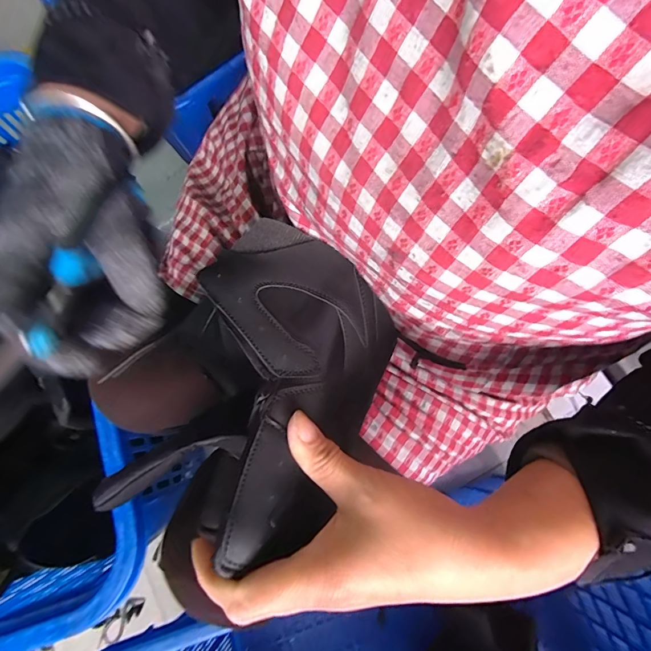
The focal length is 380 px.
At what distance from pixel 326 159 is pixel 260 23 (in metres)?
0.069

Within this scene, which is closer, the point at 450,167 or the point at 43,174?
the point at 450,167

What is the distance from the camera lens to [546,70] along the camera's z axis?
0.116 metres

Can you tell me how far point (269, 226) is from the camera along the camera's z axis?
275 millimetres

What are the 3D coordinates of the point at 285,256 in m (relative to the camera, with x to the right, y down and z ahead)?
(-0.028, -0.048, 0.269)

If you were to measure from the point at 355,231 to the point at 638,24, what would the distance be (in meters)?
0.126

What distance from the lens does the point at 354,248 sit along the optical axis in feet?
0.726

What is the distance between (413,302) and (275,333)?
89 mm

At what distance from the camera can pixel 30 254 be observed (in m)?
0.198

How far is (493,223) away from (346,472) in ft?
0.475

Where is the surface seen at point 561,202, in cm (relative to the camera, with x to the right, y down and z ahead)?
(7.7, -4.0, 12.5)

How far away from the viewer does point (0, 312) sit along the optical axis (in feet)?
0.603

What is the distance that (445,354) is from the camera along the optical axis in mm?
310

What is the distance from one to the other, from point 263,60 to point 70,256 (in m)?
0.137

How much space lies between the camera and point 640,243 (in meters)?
0.120

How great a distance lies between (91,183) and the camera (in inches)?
8.23

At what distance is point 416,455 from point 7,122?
2.831 ft

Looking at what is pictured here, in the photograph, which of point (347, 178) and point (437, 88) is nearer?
point (437, 88)

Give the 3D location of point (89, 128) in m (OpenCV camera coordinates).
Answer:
(-0.136, -0.113, 0.221)

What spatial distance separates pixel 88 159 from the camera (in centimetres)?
21.3

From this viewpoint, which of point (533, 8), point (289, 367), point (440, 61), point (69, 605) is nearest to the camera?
point (533, 8)

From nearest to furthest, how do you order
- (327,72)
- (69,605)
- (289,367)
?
(327,72)
(289,367)
(69,605)

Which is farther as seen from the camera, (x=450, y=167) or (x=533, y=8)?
(x=450, y=167)
